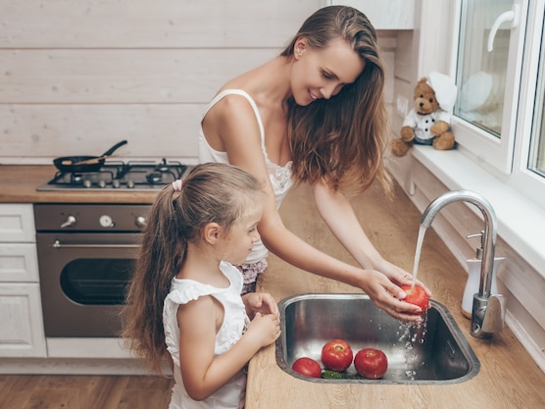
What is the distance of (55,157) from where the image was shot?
9.50 feet

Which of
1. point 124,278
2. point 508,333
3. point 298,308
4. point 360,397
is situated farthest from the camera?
point 124,278

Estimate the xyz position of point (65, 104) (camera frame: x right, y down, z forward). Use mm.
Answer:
(-929, -448, 2850)

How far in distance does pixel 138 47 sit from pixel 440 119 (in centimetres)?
139

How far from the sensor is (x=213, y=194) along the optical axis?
3.89 feet

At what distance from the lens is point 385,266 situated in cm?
147

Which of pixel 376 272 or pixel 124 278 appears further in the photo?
pixel 124 278

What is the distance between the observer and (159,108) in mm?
2861

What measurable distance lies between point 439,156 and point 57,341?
1.68 meters

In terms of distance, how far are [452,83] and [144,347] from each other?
1.34 m

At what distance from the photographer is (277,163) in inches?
64.3

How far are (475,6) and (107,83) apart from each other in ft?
5.24

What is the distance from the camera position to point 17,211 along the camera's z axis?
2.44 meters

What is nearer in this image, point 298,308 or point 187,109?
point 298,308

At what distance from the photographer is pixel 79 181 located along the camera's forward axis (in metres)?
2.51

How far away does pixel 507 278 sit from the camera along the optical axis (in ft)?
4.37

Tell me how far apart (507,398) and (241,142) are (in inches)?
28.9

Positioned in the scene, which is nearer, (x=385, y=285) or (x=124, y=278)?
(x=385, y=285)

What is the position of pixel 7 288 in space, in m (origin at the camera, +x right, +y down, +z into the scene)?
(-1.06, 0.34, 2.54)

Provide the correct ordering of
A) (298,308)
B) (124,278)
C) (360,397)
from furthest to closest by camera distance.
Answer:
(124,278) > (298,308) > (360,397)

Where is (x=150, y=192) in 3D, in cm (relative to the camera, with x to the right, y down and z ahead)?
(-46, -4, 241)

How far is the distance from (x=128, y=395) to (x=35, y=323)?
0.48 metres

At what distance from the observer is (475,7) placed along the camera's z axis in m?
2.04
